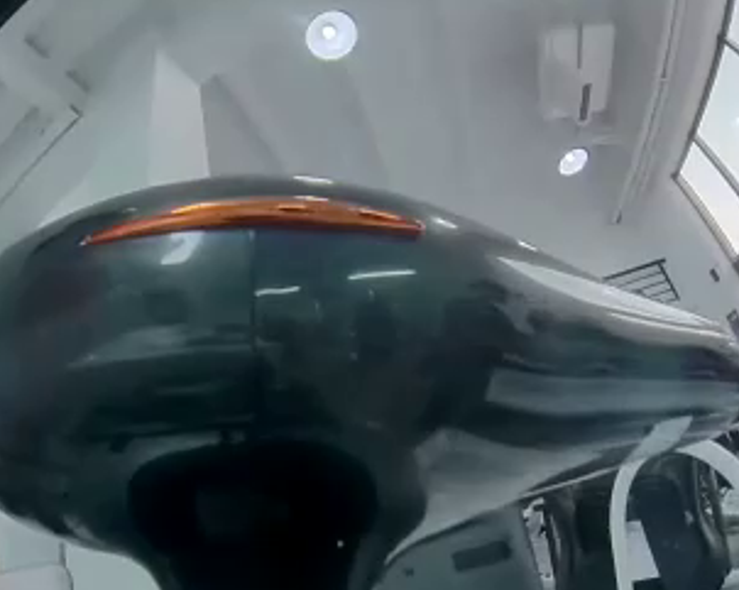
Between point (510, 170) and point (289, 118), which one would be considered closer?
point (289, 118)

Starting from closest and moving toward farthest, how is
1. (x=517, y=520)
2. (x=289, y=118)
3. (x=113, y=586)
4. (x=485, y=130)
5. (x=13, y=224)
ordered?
1. (x=113, y=586)
2. (x=517, y=520)
3. (x=13, y=224)
4. (x=289, y=118)
5. (x=485, y=130)

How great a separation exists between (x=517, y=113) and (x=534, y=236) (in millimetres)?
2062

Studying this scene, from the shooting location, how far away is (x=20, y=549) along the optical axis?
608mm

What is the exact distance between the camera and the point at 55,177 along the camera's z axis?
1292mm

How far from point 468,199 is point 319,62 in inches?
143.72

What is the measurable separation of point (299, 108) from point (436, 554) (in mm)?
5413

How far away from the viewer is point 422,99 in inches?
210.81

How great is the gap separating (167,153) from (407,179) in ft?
19.740

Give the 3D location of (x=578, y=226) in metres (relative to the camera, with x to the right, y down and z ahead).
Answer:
(3.635, -1.297, 6.655)

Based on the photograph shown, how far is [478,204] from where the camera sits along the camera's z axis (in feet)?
23.469

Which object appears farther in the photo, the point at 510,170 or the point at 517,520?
the point at 510,170

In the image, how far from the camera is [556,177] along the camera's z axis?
684.4 cm

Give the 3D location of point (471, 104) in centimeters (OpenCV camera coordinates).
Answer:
(153.1, -276.6, 557.0)

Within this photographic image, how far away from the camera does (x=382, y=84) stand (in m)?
5.046

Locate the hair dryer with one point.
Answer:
(299, 351)

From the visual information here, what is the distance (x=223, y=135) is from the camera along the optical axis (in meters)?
4.922

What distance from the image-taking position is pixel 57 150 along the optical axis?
4.011 ft
